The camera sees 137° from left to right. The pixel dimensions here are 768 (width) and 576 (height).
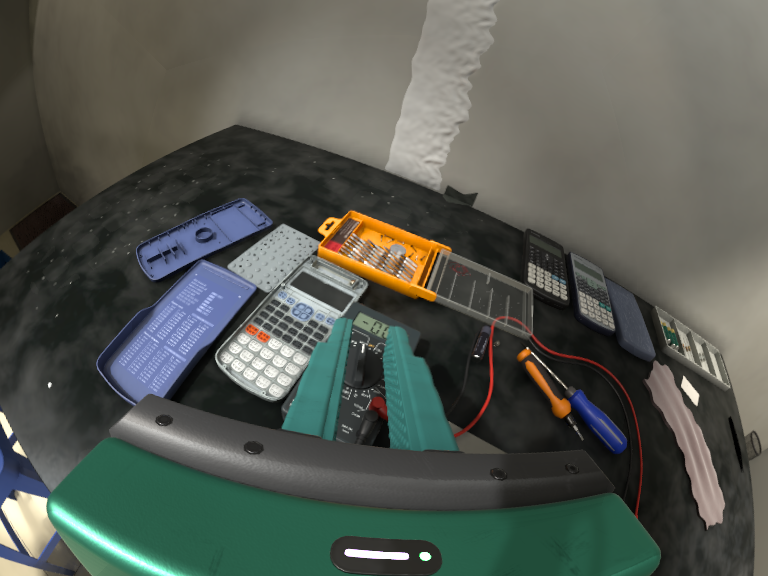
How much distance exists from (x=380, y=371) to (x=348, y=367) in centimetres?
2.5

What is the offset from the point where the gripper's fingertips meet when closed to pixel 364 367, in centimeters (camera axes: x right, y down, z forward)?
(-0.4, 2.5, 2.7)

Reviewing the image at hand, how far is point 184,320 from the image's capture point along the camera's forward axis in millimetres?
254

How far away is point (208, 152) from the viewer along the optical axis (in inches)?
18.63

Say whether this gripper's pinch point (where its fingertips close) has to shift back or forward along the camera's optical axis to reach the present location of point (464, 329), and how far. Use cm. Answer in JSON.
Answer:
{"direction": "forward", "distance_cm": 11.8}

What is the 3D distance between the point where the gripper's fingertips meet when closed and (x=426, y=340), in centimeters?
11.2

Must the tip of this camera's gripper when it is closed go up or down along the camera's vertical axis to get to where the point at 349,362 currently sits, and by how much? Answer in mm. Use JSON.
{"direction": "down", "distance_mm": 23}

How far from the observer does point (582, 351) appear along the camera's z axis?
0.34 metres

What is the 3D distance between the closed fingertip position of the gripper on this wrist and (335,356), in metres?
0.06

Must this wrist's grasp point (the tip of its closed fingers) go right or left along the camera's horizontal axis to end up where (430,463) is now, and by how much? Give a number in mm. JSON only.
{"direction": "right", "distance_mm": 21}

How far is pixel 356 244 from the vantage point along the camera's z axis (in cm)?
36.6

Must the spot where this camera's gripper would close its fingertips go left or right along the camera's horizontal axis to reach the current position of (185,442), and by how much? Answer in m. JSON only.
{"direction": "left", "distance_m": 0.034}

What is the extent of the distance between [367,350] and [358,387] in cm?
3.4

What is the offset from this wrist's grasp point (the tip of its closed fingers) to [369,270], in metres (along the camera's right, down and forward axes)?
(-0.005, -0.051, 0.127)

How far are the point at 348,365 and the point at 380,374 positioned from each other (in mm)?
25

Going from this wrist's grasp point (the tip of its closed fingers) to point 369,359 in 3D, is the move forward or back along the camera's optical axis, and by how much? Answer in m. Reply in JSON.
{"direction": "forward", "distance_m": 0.040}

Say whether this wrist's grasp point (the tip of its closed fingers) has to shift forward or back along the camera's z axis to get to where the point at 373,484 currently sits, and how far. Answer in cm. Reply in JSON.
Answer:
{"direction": "back", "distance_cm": 14.6}

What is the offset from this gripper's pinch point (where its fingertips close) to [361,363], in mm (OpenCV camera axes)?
(-7, 22, 28)

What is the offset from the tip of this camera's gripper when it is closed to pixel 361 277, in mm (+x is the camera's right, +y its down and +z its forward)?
(-14, -45, 137)

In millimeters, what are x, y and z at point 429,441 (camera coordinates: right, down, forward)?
(14, 48, 93)
